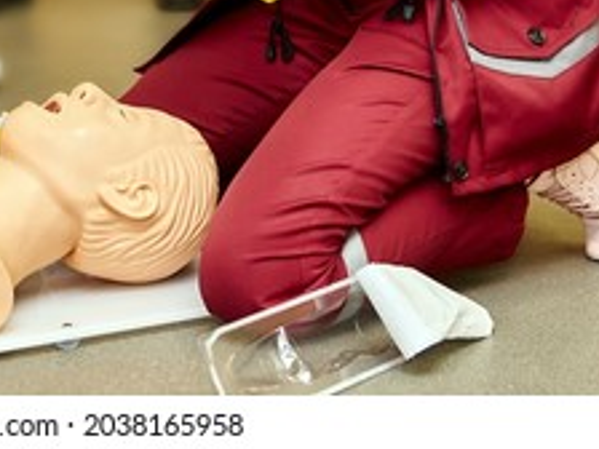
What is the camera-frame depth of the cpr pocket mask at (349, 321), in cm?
304.4
